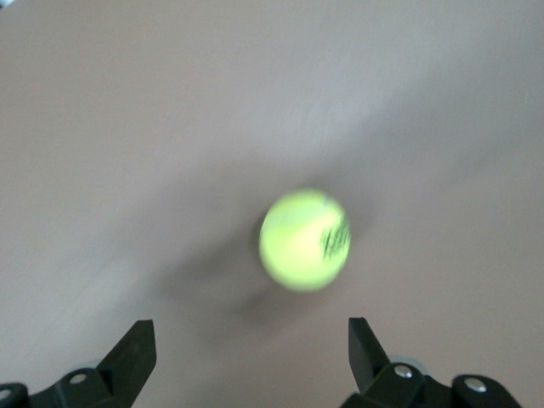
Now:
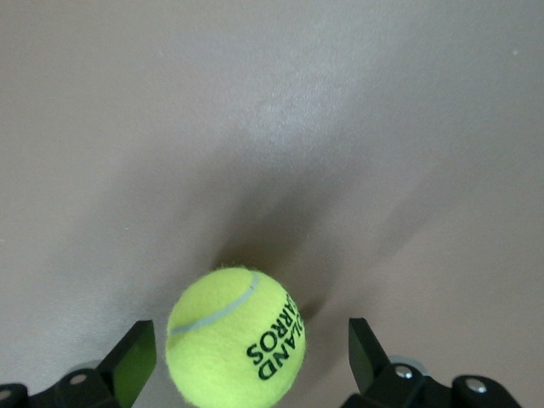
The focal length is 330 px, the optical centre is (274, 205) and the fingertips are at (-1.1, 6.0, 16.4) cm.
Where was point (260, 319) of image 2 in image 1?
[328, 226]
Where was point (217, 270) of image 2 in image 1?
[297, 192]
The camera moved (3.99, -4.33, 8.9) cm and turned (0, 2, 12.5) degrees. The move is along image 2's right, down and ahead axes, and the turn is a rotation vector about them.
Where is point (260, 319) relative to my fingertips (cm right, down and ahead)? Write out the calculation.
In image 1: (328, 226)
Lens distortion: small
Without the rotation = (328, 226) rotated by (0, -2, -12.5) degrees = (320, 215)
Parallax in y = 215 - 319 = -104 px
Pixels from centre = 215 - 205 = 10 px
Depth = (focal length × move down - pixels from centre × move ahead) / parallax = (330 × (-4.33) - 10 × 8.9) / (-104) = (-1428.9 - 89) / (-104) = -1517.9 / (-104) = 14.6 cm
Right of the camera = (x - centre x) × depth / focal length = (260 - 274) × 14.6 / 330 = -0.6 cm
Down from the camera = (y - centre y) × depth / focal length = (319 - 205) × 14.6 / 330 = 5.0 cm
From the fingertips = (right, down, depth) - fingertips = (-0.6, 5.0, 14.6) - (-1.1, 6.0, 16.4) = (0.5, -1.0, -1.8) cm
If I closed now, would that point be between the fingertips? maybe
